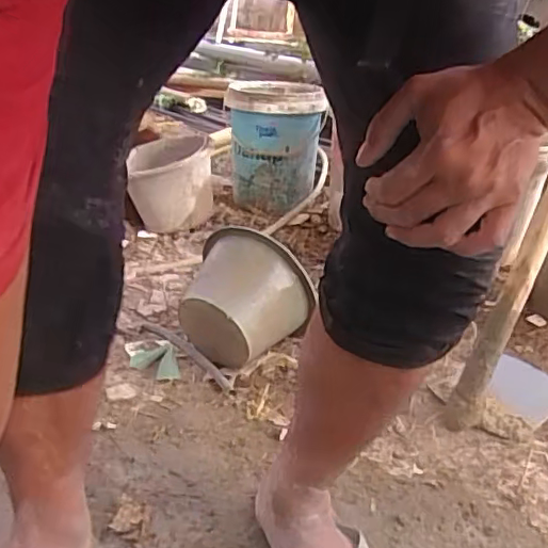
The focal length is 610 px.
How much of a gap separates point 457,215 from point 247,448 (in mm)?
599

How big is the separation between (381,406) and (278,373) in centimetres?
55.1

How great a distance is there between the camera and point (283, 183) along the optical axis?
5.971ft

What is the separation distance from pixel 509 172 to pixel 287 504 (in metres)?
0.447

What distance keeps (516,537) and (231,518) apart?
367 mm

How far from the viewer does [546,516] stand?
82.4cm

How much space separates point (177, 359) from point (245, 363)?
5.77 inches

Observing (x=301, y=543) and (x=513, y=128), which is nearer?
(x=513, y=128)

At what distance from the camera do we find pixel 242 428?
3.153 ft

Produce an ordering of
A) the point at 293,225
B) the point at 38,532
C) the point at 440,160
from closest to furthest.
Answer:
the point at 440,160
the point at 38,532
the point at 293,225

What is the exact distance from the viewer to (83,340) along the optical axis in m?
0.483

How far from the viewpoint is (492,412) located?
1005 mm

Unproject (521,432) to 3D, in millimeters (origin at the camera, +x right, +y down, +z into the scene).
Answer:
(393, 251, 964)

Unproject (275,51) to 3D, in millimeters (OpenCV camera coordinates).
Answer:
(7, -1010, 2732)

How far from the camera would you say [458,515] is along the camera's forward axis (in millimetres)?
815

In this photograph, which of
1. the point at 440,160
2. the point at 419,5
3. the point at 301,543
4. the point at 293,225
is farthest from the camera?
the point at 293,225

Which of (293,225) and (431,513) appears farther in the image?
(293,225)

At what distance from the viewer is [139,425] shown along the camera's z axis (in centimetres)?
96.1

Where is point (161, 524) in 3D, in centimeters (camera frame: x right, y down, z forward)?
(-14.4, 32.0, 78.0)

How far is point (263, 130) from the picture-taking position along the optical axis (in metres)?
1.781

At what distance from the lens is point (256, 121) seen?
178.8 cm

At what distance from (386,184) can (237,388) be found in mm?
690
